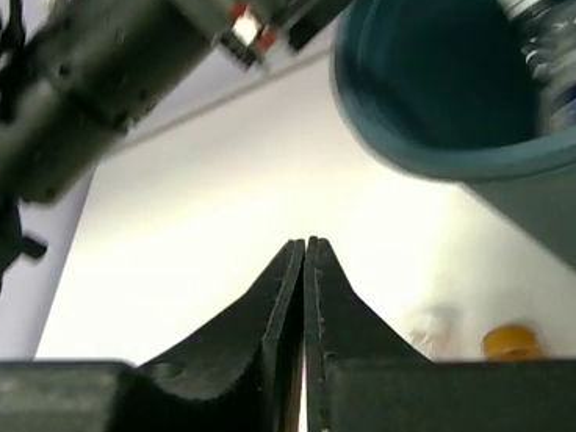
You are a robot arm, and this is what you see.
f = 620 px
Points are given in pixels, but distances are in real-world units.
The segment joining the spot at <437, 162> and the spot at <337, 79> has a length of 9.2 cm.
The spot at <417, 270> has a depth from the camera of 55.2 cm.
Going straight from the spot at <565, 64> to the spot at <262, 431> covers 32.8 cm.
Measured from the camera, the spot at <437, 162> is 26.6 cm away.
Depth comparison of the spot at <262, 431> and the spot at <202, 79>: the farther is the spot at <202, 79>.
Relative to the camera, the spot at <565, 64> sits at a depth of 34.3 cm.
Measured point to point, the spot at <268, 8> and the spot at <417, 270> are 39.2 cm apart.
